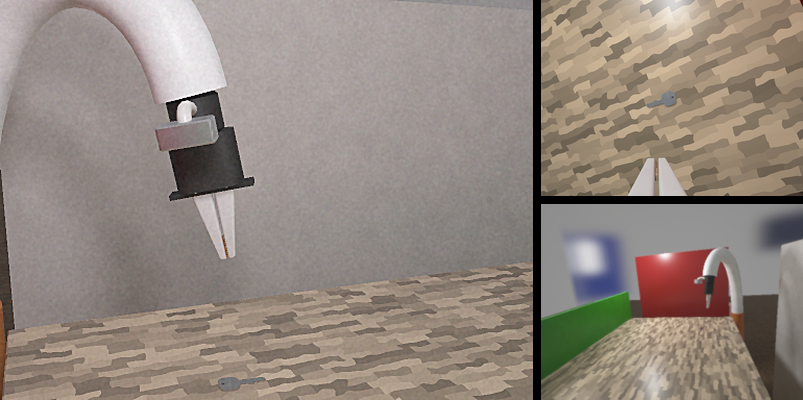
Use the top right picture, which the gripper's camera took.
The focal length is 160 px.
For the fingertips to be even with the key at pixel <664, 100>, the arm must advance 0.132 m.
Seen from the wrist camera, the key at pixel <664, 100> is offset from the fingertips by 0.015 m right.
